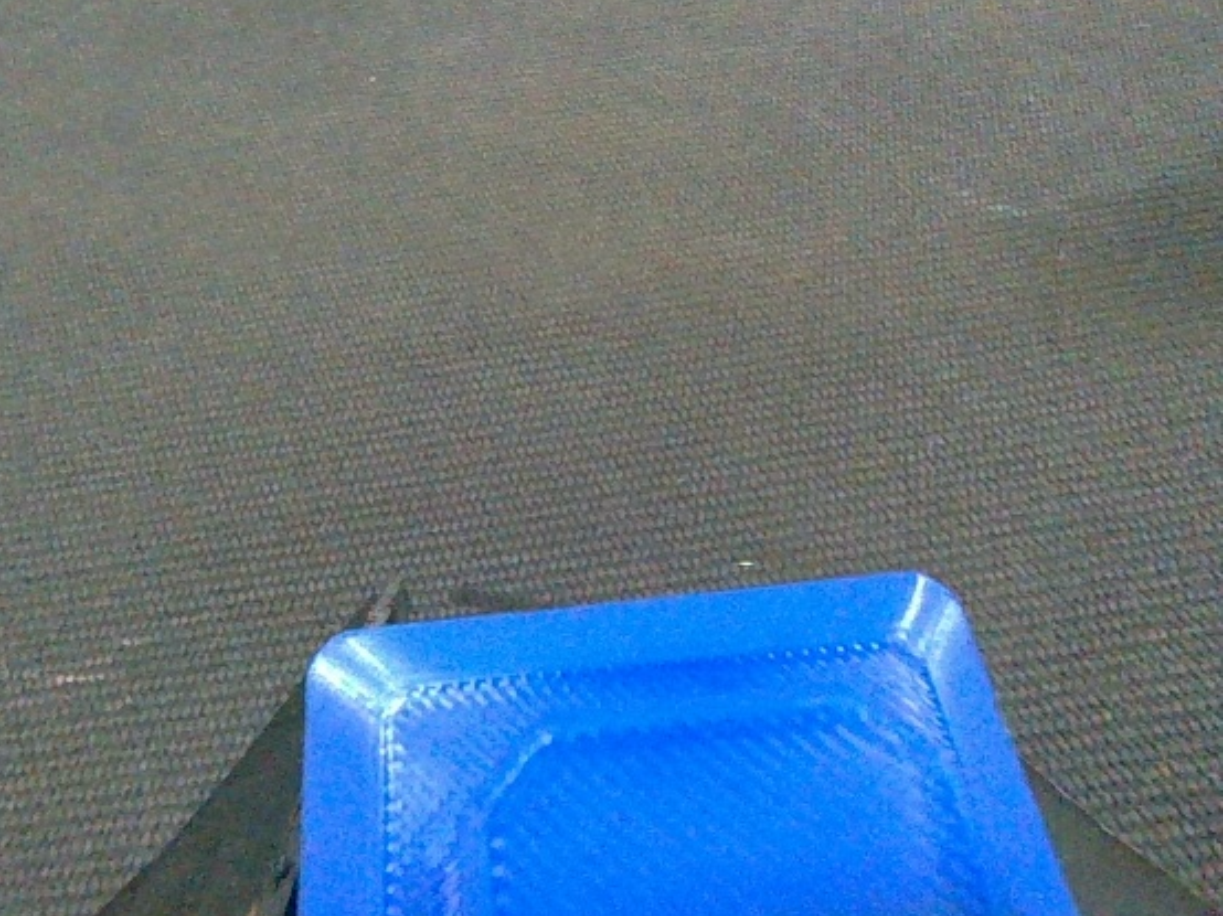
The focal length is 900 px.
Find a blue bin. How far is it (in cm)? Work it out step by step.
Pixel: (764, 769)
Edges: (305, 760), (1016, 760)
Span in pixels = 1016 − 305 = 711 px
Actual span ≈ 5.1 cm
Depth = focal length × actual span ÷ span in pixels = 900 × 5.1 ÷ 711 = 6.5 cm
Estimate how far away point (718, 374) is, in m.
0.163
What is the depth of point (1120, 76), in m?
0.202
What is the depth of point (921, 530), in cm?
14.3
